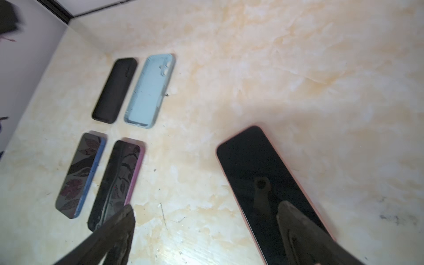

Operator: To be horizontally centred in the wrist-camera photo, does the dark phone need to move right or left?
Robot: right
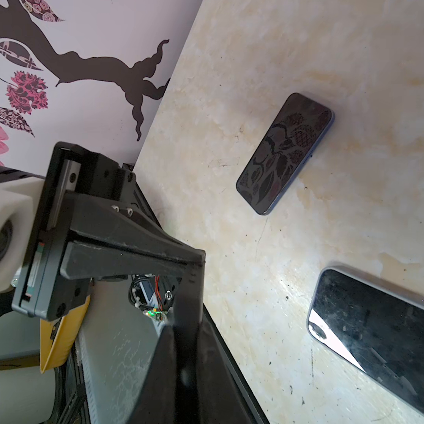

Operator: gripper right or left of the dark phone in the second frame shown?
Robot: left
